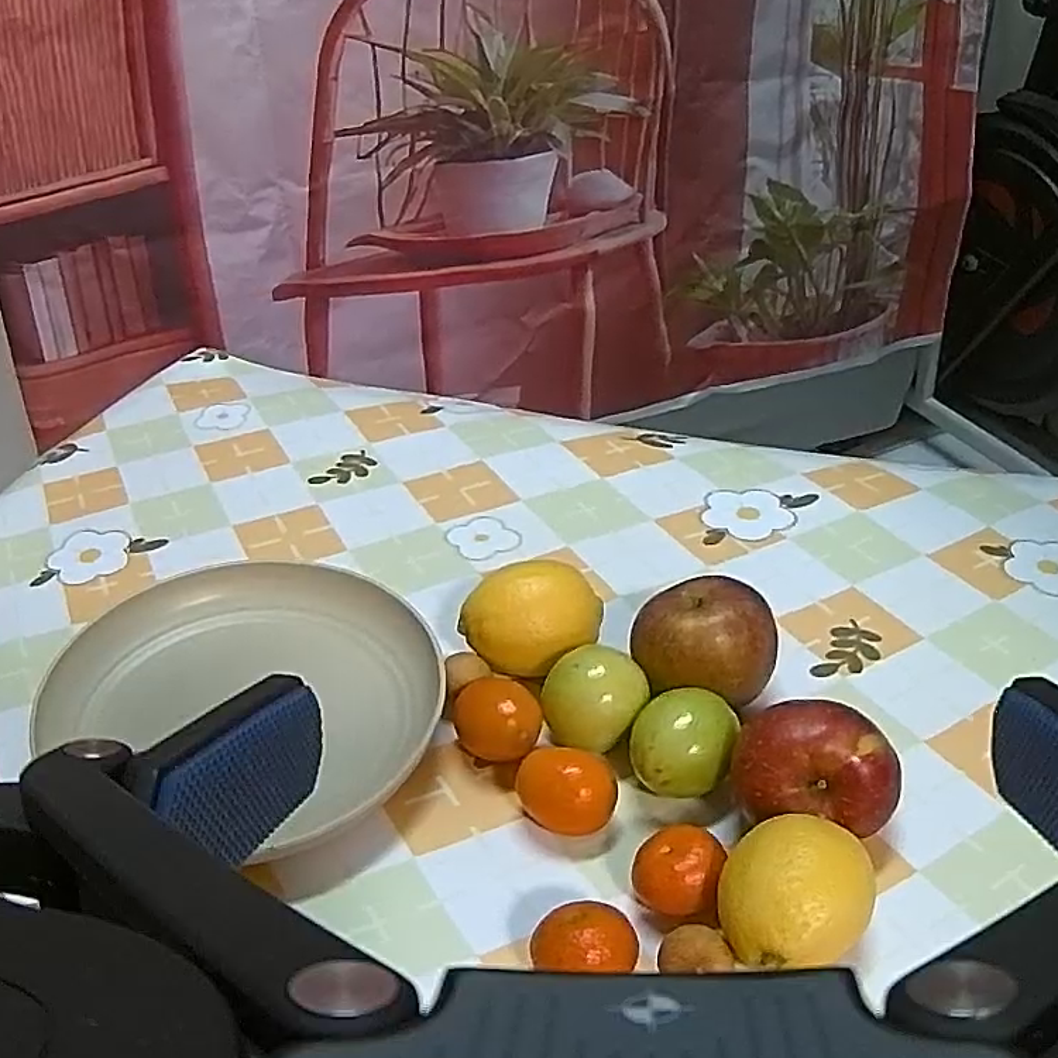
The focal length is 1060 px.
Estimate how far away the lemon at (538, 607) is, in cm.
48.5
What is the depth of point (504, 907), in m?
0.373
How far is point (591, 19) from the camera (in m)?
1.052
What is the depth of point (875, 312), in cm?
145.8
